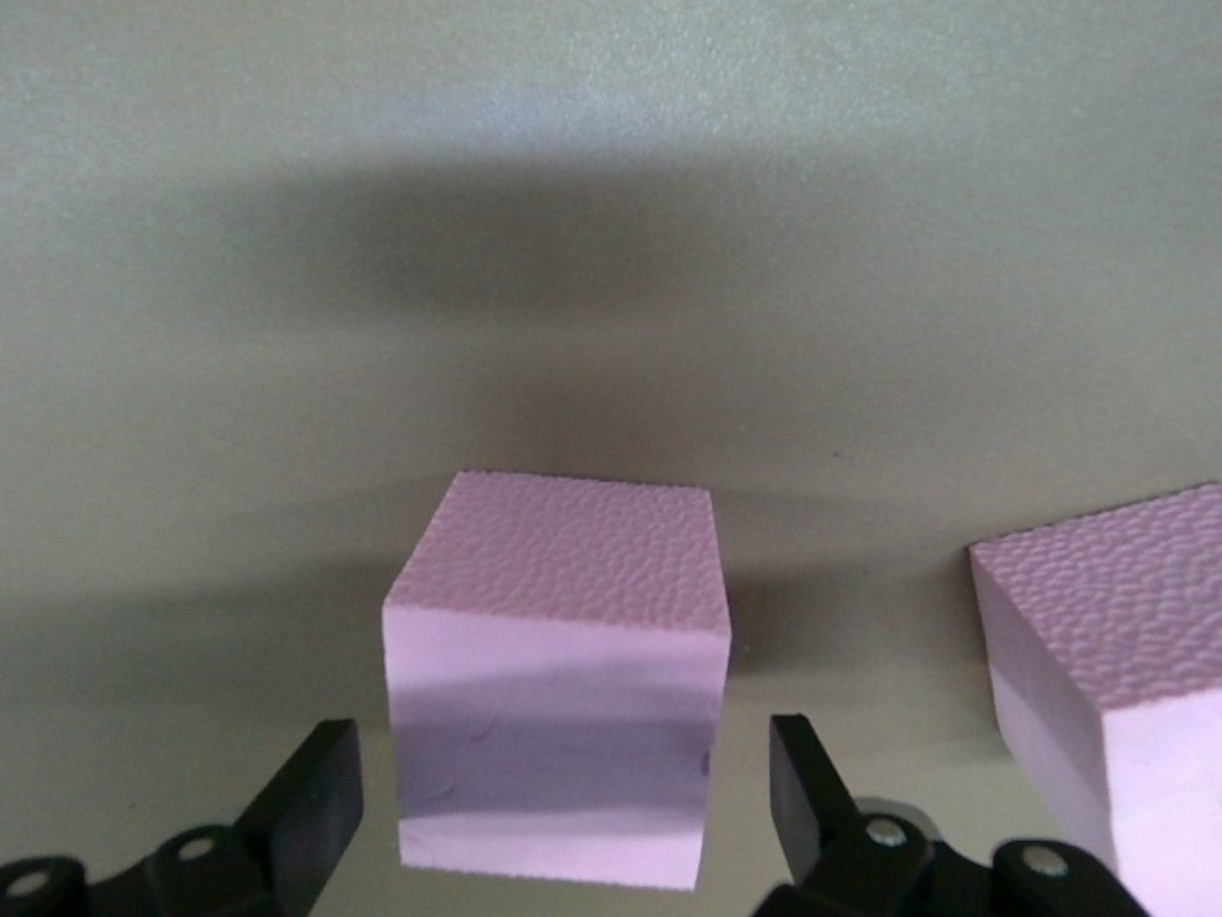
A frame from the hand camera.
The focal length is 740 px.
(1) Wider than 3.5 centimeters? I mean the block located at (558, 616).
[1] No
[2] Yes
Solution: 2
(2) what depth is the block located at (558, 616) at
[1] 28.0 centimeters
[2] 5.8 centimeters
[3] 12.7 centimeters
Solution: 3
